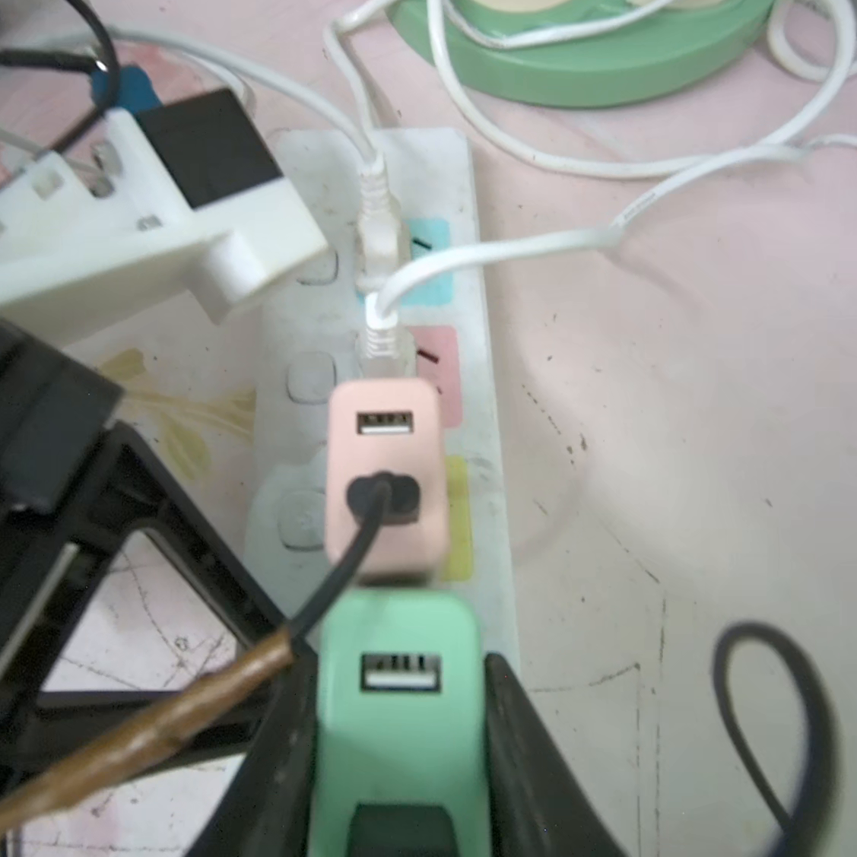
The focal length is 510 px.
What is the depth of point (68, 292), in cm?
10.1
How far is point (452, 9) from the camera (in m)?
0.23
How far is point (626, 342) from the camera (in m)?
0.20
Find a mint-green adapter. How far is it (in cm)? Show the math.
Position in the image: (398, 687)
Endpoints: (318, 722), (484, 722)
Apparent span = 484 − 318 = 166 px
Real span ≈ 2.5 cm
Distance from the camera = focal length × real span / apparent span = 510 × 2.5 / 166 = 7.7 cm
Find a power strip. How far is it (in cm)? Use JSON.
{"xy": [322, 360], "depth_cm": 17.8}
